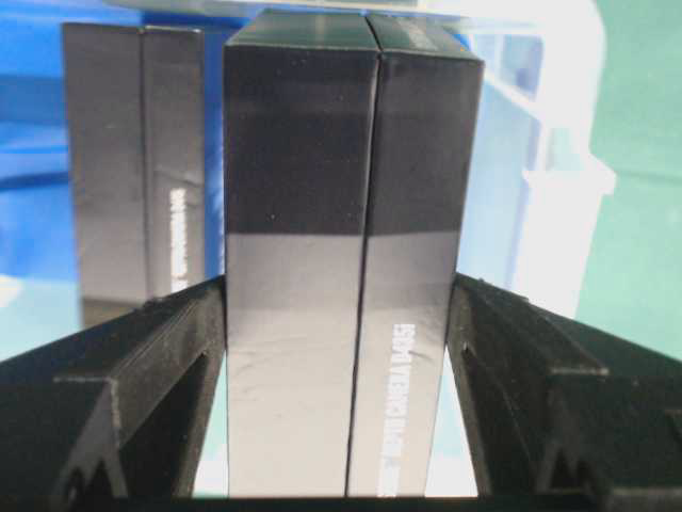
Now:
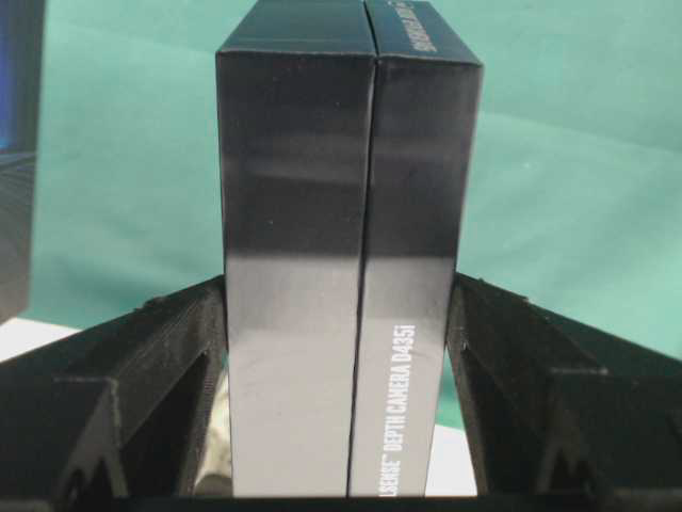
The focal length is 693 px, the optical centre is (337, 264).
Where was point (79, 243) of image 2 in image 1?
out of view
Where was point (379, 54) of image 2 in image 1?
moved
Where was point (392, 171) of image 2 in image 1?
moved
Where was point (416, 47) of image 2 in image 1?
moved
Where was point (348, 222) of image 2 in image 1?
moved
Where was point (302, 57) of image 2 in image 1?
moved
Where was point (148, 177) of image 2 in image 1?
out of view
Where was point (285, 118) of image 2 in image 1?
moved
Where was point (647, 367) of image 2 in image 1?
on the gripper
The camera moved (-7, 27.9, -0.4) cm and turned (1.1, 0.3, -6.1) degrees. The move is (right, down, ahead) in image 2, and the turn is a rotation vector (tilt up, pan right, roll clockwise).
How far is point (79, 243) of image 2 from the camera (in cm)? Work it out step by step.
In image 1: out of view, so can't triangulate
Estimated depth ~ 52.1 cm
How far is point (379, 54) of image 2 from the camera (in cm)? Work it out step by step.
In image 1: it moved, so can't triangulate
Estimated depth ~ 11.2 cm
